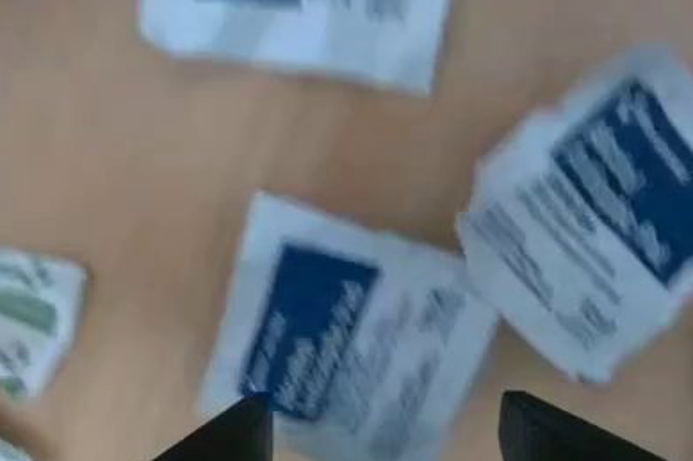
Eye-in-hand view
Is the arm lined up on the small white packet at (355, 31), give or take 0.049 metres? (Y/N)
N
